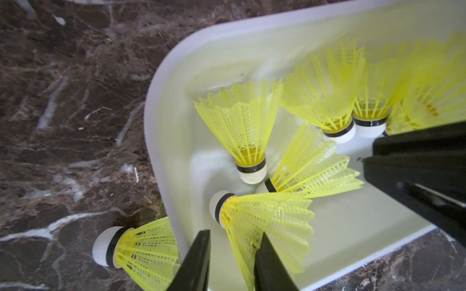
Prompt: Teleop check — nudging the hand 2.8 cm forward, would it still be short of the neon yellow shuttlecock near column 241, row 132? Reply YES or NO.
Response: YES

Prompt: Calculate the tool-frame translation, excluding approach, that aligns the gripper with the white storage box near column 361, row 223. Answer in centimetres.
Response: right: 11.5 cm, down: 3.4 cm

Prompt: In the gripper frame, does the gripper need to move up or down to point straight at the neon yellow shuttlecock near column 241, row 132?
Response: up

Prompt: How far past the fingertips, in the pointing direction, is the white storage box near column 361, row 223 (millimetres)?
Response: around 36 mm

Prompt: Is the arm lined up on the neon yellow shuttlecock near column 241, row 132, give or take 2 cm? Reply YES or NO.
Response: NO

